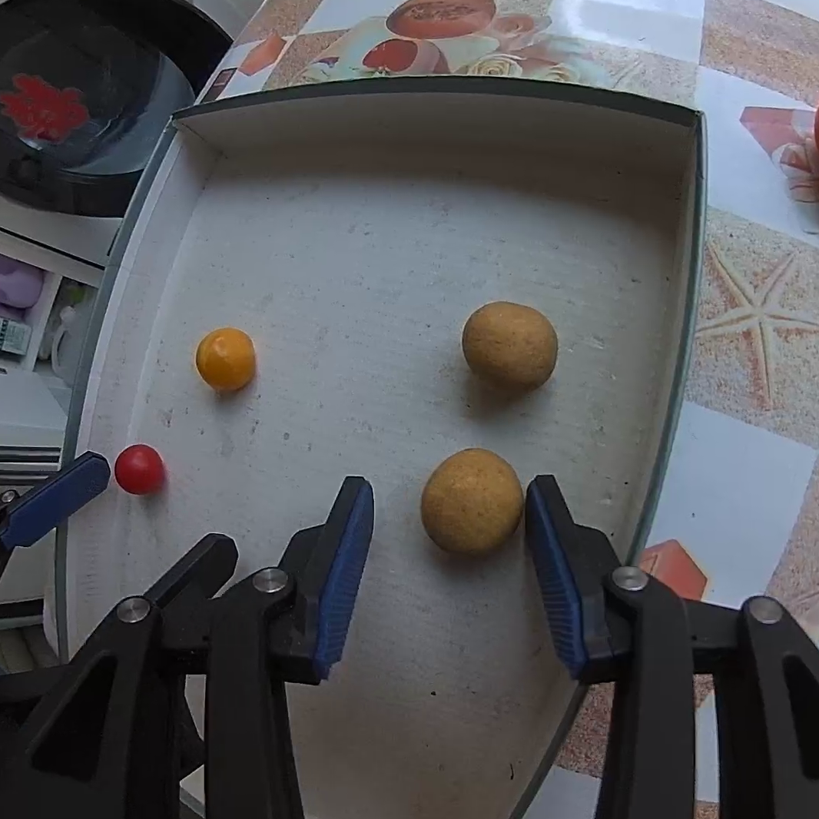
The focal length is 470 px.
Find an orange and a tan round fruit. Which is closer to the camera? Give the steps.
Orange: at (226, 351), depth ≈ 14.6 cm
Tan round fruit: at (473, 493), depth ≈ 11.4 cm
Depths: 11.4 < 14.6
Closer to the camera: tan round fruit
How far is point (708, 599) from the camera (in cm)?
11.1
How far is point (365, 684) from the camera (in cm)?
13.2
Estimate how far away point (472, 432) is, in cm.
13.6
